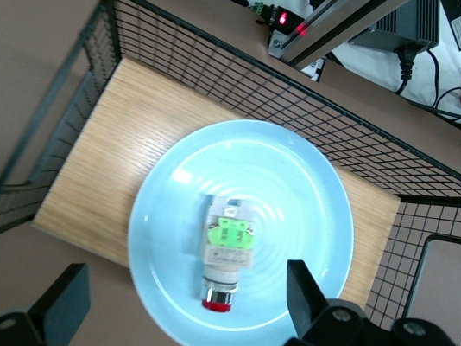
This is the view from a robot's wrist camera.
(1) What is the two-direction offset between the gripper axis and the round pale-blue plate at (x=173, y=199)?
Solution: 2.0 centimetres left, 0.7 centimetres up
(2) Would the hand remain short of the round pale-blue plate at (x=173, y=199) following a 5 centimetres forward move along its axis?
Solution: yes
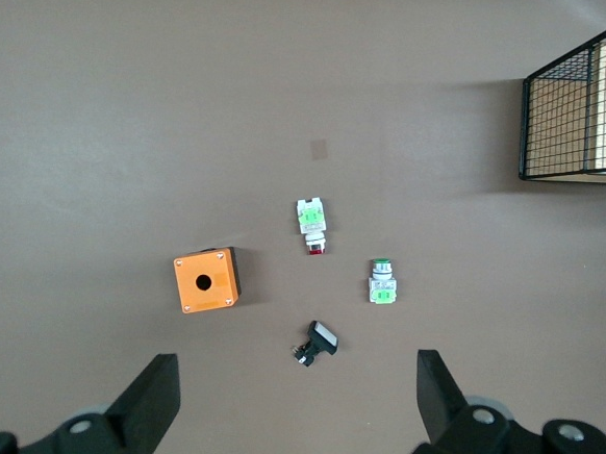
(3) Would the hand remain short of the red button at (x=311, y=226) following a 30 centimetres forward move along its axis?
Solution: yes
